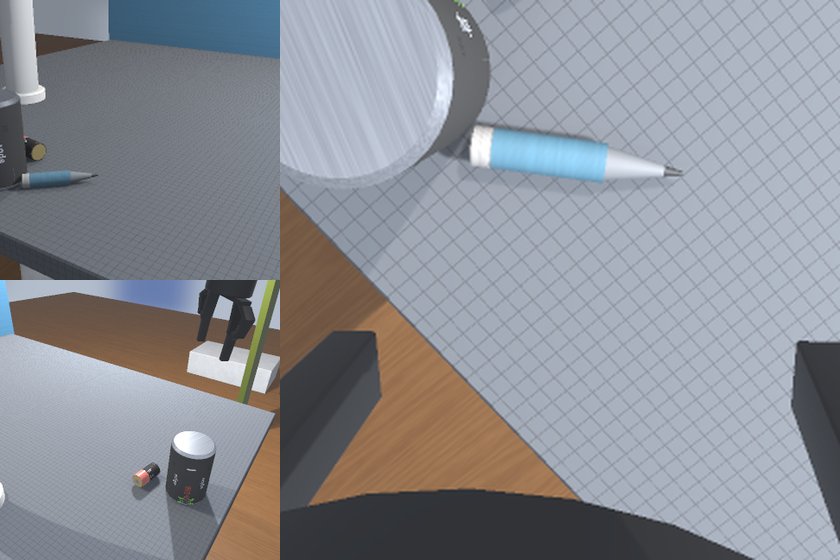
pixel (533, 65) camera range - 37 cm
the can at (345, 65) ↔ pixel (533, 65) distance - 12 cm
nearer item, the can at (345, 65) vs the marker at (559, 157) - The can
